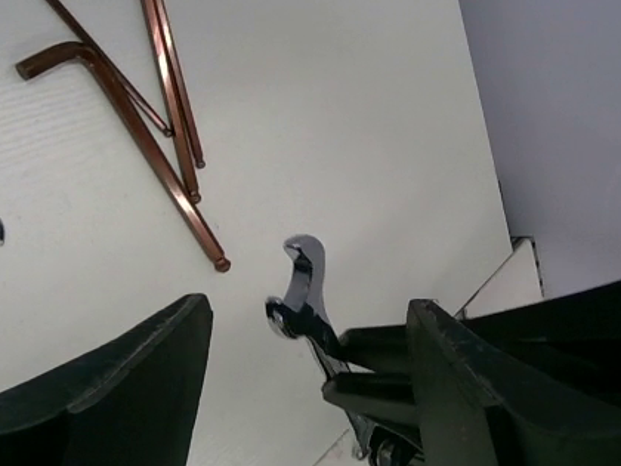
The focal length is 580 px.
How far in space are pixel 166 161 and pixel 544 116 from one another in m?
0.49

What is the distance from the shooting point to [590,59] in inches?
24.28

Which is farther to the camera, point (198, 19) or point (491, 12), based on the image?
point (491, 12)

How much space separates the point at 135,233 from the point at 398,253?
0.898ft

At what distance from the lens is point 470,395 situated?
0.09m

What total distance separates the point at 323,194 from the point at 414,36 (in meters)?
0.21

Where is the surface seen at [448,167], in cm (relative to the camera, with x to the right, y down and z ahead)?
(14.9, -7.0, 61.9)

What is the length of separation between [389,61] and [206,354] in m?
0.45

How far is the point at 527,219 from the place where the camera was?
2.460 feet

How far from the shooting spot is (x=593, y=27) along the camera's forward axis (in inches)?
23.66

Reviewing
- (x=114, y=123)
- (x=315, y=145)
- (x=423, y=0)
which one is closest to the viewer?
(x=114, y=123)

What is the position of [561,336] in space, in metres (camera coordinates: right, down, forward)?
(0.063, 0.026, 0.143)

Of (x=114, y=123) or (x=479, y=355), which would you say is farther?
(x=114, y=123)

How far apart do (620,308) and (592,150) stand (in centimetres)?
58.6

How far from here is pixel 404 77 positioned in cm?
56.3

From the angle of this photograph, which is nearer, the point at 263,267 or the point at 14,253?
the point at 14,253

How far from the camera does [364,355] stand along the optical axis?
0.552 ft

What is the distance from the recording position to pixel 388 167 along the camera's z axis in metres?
0.54

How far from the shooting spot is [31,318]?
320 millimetres

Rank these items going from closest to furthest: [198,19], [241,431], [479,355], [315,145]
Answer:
[479,355] → [198,19] → [241,431] → [315,145]

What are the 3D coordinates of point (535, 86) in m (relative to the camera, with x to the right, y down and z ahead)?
(0.264, -0.171, 0.667)

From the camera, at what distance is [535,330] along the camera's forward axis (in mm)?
147

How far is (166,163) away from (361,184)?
201mm
